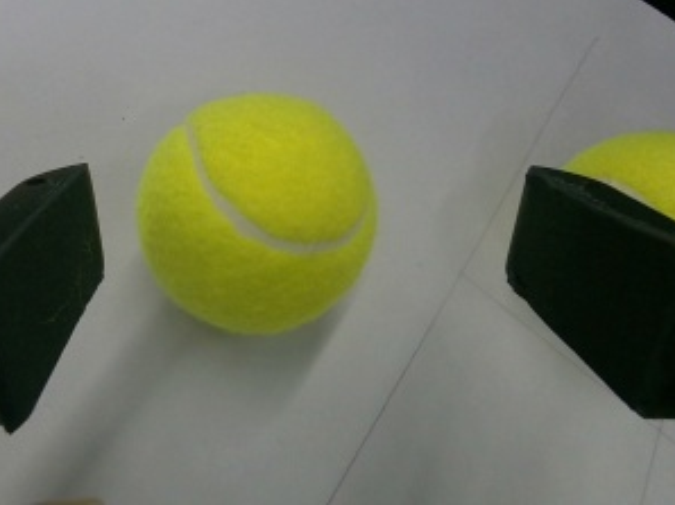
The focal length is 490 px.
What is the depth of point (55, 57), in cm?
18.5
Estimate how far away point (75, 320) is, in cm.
9.0
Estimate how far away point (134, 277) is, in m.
0.16
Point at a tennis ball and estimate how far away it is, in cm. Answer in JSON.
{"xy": [259, 204], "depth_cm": 11.0}
